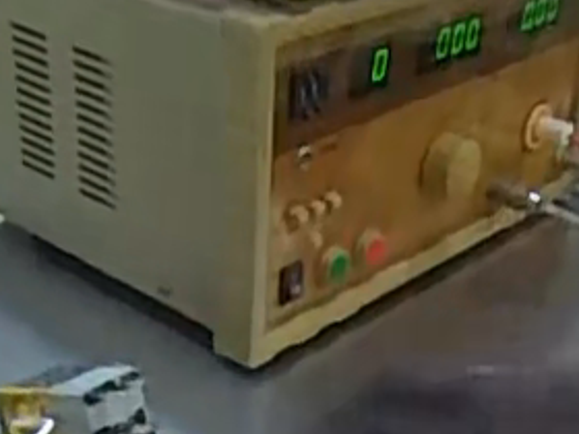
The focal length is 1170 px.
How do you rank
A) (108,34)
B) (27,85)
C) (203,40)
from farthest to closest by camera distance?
(27,85) → (108,34) → (203,40)

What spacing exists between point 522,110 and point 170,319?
0.940 feet

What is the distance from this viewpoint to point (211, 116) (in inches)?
20.50

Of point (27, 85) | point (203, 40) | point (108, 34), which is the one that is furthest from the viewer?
point (27, 85)

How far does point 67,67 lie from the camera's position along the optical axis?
0.585 m

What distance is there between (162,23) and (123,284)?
5.87 inches

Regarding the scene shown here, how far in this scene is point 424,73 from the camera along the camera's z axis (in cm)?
62.5

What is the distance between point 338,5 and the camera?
530 millimetres

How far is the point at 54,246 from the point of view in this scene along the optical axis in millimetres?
646

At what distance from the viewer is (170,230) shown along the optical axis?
0.571 m

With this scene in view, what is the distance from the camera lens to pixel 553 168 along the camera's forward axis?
751 millimetres

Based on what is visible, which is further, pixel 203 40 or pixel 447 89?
pixel 447 89

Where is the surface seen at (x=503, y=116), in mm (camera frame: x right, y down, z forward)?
(135, -63, 745)

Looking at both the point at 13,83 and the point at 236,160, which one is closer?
the point at 236,160

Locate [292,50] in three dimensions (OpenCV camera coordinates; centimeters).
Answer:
(0.1, -7.2, 51.5)

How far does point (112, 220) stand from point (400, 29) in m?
0.172

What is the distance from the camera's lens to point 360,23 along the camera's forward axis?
0.547m

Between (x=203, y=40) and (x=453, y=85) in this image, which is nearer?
(x=203, y=40)

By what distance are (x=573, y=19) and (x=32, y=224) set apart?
347 mm

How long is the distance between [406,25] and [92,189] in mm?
179

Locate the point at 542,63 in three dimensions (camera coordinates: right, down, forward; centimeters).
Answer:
(15.5, -9.4, 72.5)

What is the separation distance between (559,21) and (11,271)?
1.169 feet

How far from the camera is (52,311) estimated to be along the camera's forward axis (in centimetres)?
61.7
